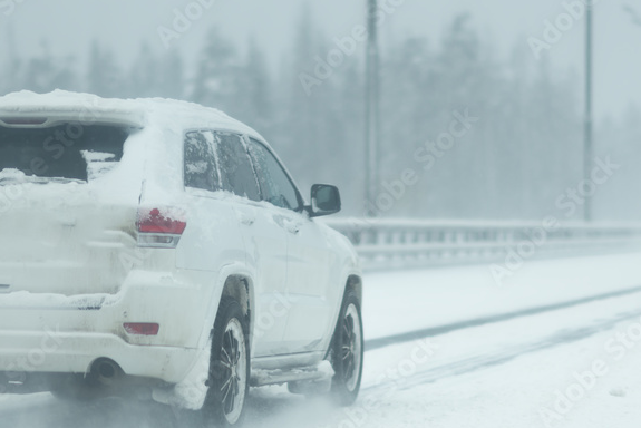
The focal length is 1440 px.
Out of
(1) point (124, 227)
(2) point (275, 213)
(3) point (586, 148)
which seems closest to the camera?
(1) point (124, 227)

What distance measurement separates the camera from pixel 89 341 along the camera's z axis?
6.72 meters

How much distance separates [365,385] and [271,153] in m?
2.30

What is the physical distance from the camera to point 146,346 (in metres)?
6.78

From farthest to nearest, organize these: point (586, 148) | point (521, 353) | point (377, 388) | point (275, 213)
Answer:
point (586, 148), point (521, 353), point (377, 388), point (275, 213)

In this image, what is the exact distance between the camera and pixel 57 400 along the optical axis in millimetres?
9125

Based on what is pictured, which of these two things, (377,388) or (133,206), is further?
(377,388)

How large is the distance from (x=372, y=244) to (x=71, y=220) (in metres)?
20.8

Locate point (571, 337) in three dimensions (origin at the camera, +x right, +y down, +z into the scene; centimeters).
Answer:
(246, 121, 1421)

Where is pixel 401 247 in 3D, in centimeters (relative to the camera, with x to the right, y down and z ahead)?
(162, 68, 2878)

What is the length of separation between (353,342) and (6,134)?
132 inches

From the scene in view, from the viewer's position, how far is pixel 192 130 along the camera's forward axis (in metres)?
7.64

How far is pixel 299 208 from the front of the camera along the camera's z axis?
29.3 ft

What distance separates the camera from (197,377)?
7.03 meters

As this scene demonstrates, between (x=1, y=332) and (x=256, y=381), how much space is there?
1774 mm

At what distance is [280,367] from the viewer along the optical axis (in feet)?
27.7

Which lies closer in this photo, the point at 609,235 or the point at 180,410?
the point at 180,410

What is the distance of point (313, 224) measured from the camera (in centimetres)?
909

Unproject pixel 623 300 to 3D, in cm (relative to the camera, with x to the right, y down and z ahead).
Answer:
(424, 121, 2031)

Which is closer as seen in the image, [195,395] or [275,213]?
[195,395]

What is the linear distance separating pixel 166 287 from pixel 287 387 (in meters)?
3.36

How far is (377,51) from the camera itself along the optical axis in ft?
87.8

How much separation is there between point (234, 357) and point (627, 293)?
1538cm
